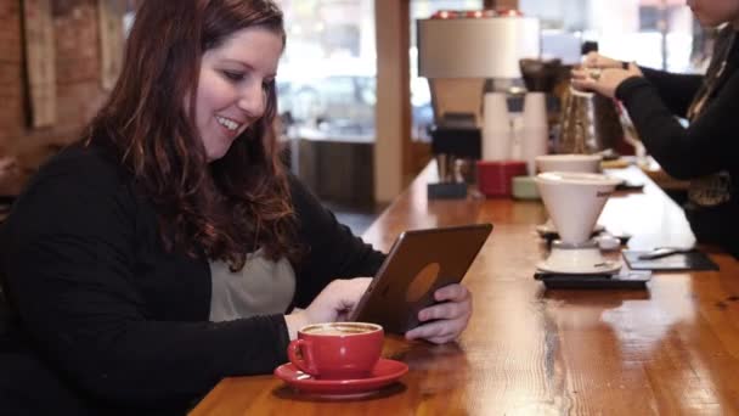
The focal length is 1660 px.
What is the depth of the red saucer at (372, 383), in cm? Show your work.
Endpoints: (276, 377), (408, 369)
Actual size: about 13.6 cm
Size in pixels = sqrt((408 - 276)^2 + (377 - 369)^2) = 132 px
Depth = focal length * actual size / size in pixels = 1660 * 13.6 / 132 = 171.0 cm
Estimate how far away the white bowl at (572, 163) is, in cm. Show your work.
Endpoints: (535, 163), (601, 163)
Actual size: about 12.7 cm
Size in pixels = 601 - 535 = 66 px
Depth = focal length * actual size / size in pixels = 1660 * 12.7 / 66 = 319.4 cm
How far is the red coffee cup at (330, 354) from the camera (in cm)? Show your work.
Endpoints: (287, 350), (382, 350)
Actual size: about 9.6 cm
Size in pixels = 382 - 287 = 95 px
Depth = focal length * actual size / size in pixels = 1660 * 9.6 / 95 = 167.7 cm
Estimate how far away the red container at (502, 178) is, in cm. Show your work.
Endpoints: (476, 171), (527, 171)
Actual size: about 11.6 cm
Size in pixels = 527 - 476 = 51 px
Depth = focal length * actual size / size in pixels = 1660 * 11.6 / 51 = 377.6 cm
